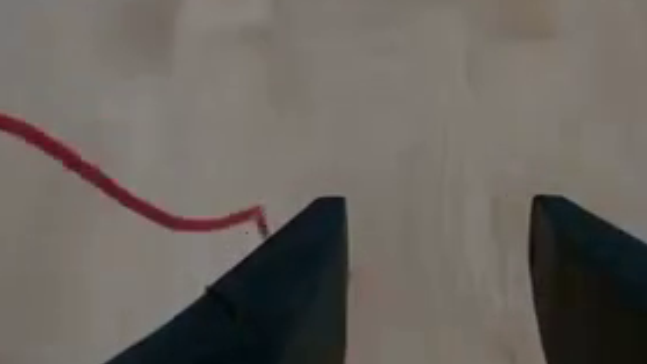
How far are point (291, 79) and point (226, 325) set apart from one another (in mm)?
256

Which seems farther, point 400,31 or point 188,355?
point 400,31

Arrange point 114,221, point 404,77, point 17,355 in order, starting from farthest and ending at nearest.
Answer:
point 404,77 → point 114,221 → point 17,355

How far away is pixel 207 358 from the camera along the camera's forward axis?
0.208ft

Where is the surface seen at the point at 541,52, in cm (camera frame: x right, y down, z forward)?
(9.3, -5.5, 31.3)

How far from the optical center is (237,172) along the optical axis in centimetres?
29.4

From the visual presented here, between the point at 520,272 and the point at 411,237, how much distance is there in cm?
3.9

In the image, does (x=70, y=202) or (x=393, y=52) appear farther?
(x=393, y=52)

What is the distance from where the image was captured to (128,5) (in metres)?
0.358

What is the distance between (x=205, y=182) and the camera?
0.293 metres

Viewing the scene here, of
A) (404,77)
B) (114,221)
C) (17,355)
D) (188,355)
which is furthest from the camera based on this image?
(404,77)

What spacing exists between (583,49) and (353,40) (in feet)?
0.325

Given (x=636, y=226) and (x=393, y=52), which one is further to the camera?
(x=393, y=52)

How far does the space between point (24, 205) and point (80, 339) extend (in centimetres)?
6.5

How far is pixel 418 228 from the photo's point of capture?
0.888 feet

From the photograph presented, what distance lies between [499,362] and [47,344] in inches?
5.82

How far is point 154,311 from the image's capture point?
0.263 m

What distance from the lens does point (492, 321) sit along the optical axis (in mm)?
248

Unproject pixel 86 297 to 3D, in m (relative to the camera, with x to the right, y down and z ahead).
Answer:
(-0.081, 0.039, 0.269)

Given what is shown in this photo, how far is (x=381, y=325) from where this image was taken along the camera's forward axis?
0.251 meters

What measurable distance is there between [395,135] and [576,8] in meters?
0.108

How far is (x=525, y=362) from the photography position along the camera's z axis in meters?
0.238

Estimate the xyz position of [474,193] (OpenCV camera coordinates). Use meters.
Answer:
(0.056, 0.004, 0.276)
